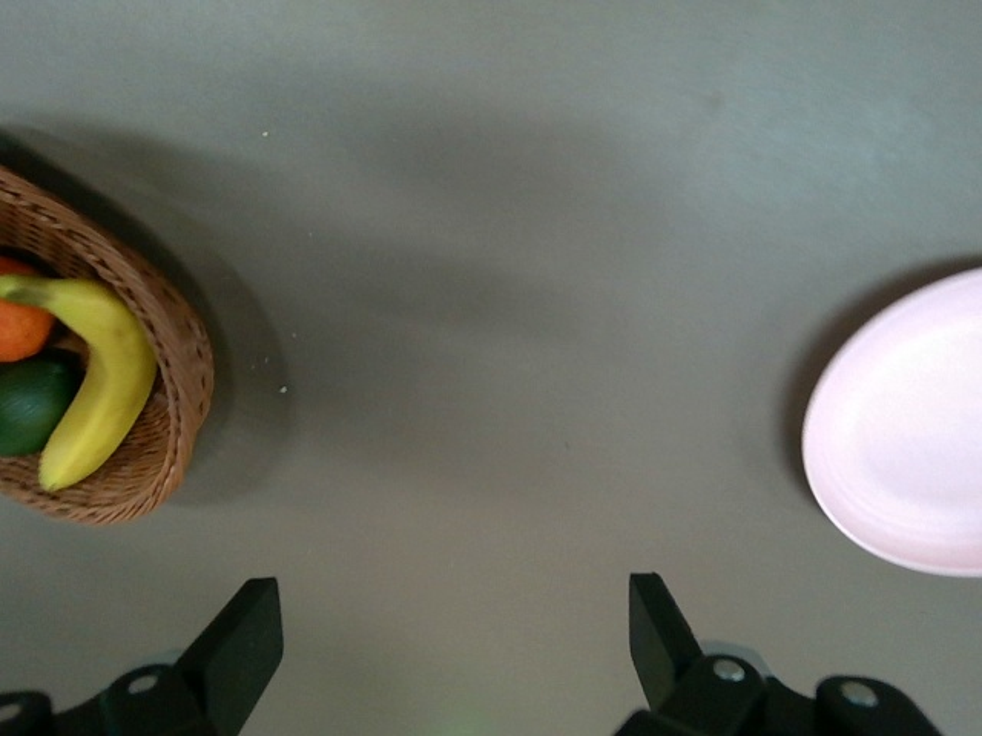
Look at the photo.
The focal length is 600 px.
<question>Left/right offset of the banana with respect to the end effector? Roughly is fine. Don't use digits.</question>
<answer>twenty-six centimetres to the left</answer>
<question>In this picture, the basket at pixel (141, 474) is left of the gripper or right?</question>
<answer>left</answer>
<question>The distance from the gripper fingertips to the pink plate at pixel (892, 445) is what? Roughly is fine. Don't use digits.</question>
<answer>thirty-three centimetres</answer>
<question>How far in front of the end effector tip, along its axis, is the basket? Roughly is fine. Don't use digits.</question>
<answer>twenty-eight centimetres</answer>
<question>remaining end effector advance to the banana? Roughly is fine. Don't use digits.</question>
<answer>twenty-five centimetres</answer>
